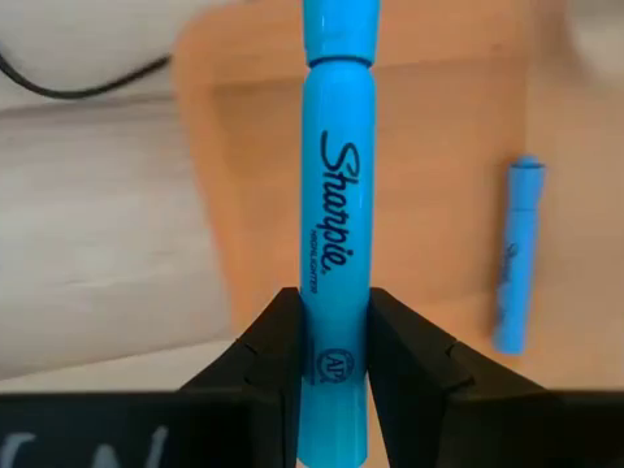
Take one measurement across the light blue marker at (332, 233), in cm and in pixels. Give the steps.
Real size ≈ 1.5 cm
Edges: (300, 233), (372, 234)
Size in the image = sqrt((372 - 300)^2 + (234 - 233)^2) = 72 px
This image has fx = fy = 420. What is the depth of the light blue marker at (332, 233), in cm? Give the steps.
Distance from the camera = focal length * real size / size in the image = 420 * 1.5 / 72 = 8.8 cm
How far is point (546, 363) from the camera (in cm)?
29.8
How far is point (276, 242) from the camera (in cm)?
23.3
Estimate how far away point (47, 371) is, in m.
0.234
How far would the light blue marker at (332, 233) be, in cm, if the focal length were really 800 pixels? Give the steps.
Distance from the camera = focal length * real size / size in the image = 800 * 1.5 / 72 = 16.7 cm
